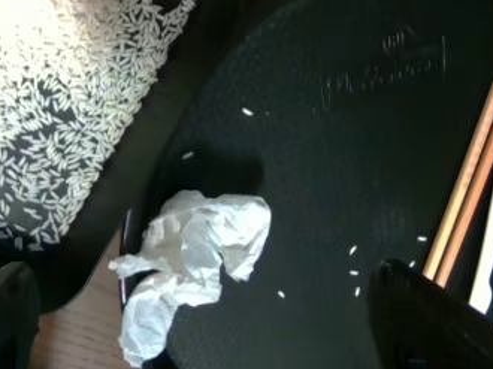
sideways offset the crumpled tissue vs gripper
Roughly 0.4 centimetres left for the crumpled tissue.
The crumpled tissue: still ahead of the fingertips after they advance 24 centimetres in the direction they face? Reply YES or NO.
NO.
